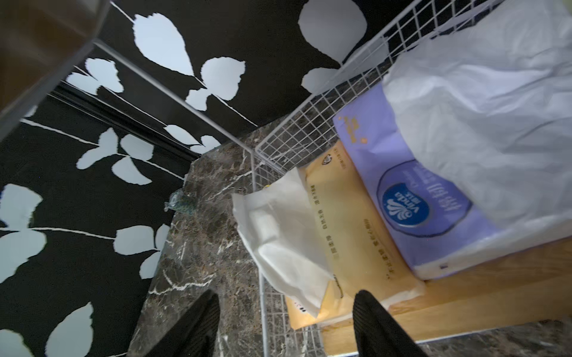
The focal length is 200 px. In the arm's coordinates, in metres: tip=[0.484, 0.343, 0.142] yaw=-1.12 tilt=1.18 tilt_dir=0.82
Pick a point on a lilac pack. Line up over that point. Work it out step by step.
Lilac pack: pixel (436, 225)
Going straight down, the gripper lands at: (344, 305)
Offset right in the image ≈ 0.066 m
Offset up in the image ≈ 0.033 m
Image right, in the arm's axes = (cos(yaw), sin(yaw)) = (cos(-1.12), sin(-1.12)) = (0.436, -0.900)
Image up, in the arm's axes = (-sin(yaw), cos(yaw)) = (0.900, 0.436)
Move = offset right × image right + offset up × image up = 0.066 × (0.436, -0.900) + 0.033 × (0.900, 0.436) = (0.058, -0.045) m
Target = tip + move = (0.484, 0.343) + (0.058, -0.045) = (0.542, 0.298) m
Distance to move = √(0.058² + (-0.045)²) = 0.073 m
Lined up to begin with (within 0.02 m)? 0.073 ≥ 0.02, so no
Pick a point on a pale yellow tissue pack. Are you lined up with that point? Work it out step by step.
Pale yellow tissue pack: pixel (368, 265)
Going straight down, the gripper lands at: (344, 305)
Offset right in the image ≈ 0.022 m
Offset up in the image ≈ 0.020 m
Image right, in the arm's axes = (cos(yaw), sin(yaw)) = (cos(-1.12), sin(-1.12)) = (0.436, -0.900)
Image up, in the arm's axes = (-sin(yaw), cos(yaw)) = (0.900, 0.436)
Move = offset right × image right + offset up × image up = 0.022 × (0.436, -0.900) + 0.020 × (0.900, 0.436) = (0.028, -0.011) m
Target = tip + move = (0.484, 0.343) + (0.028, -0.011) = (0.512, 0.332) m
Distance to move = √(0.028² + (-0.011)²) = 0.030 m
Lined up (within 0.02 m)? 0.030 ≥ 0.02, so no
